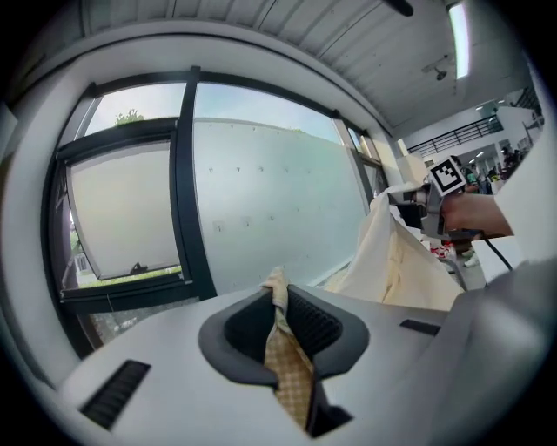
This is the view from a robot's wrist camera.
(1) how far is the spot at pixel (359, 120) from the spot at pixel (285, 104) in real life
I need it in mm.
Solution: 1385mm
(2) Which has more distance from the camera: the spot at pixel (187, 183) or the spot at pixel (285, 104)?
Solution: The spot at pixel (285, 104)
(3) how much farther is the spot at pixel (395, 179) compared to the spot at pixel (216, 180)
I need it in mm.
Solution: 1010mm
